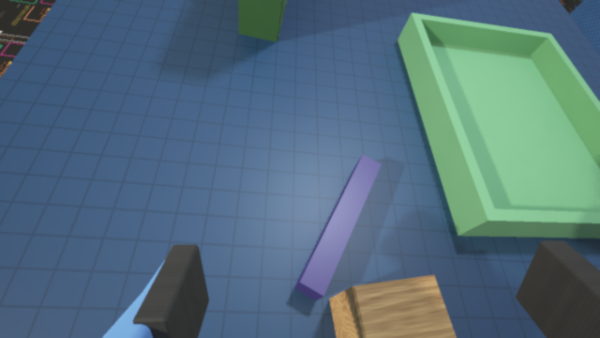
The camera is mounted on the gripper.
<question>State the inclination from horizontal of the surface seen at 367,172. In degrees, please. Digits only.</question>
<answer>0</answer>
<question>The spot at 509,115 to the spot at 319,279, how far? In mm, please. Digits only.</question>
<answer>230</answer>
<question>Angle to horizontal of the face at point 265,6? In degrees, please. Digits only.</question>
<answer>90</answer>
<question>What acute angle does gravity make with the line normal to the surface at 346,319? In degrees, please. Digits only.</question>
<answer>90</answer>
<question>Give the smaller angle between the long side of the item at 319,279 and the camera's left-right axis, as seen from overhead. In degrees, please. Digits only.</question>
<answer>63</answer>
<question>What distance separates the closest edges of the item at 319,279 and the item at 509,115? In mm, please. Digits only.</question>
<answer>55</answer>
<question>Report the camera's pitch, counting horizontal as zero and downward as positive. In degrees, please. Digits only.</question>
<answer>58</answer>
